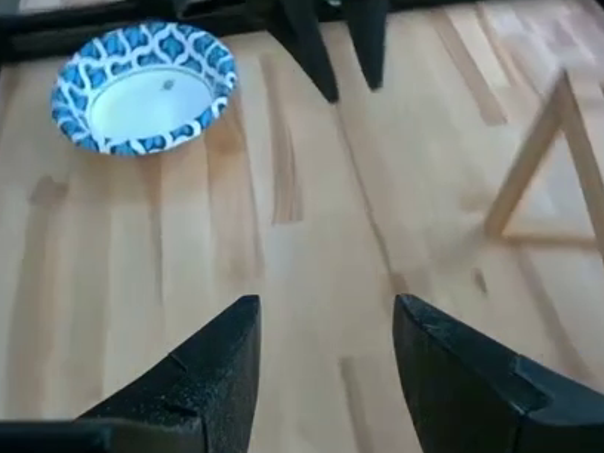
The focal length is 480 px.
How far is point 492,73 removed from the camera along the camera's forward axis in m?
0.547

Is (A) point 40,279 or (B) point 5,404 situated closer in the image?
(B) point 5,404

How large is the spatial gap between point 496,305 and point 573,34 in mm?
384

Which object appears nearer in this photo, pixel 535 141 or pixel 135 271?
pixel 535 141

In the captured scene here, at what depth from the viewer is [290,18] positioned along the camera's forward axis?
0.934 ft

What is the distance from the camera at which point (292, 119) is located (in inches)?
20.43

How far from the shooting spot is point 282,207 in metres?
0.452

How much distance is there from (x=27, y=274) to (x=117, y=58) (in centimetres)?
26.9

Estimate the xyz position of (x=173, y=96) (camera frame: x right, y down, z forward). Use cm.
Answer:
(-14.3, -14.5, 54.5)

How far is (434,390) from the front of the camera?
0.084 m

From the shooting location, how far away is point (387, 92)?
0.535m

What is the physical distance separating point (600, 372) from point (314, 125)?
1.107 ft

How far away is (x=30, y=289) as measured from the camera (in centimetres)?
41.2

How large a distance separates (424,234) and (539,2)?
39.6 cm

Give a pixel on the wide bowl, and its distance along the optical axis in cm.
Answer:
(148,89), 55.6 cm

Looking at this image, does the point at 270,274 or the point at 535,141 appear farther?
the point at 270,274

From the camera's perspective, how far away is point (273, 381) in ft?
1.185

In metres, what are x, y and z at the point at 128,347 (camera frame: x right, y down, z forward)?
(-0.138, 0.096, 0.379)
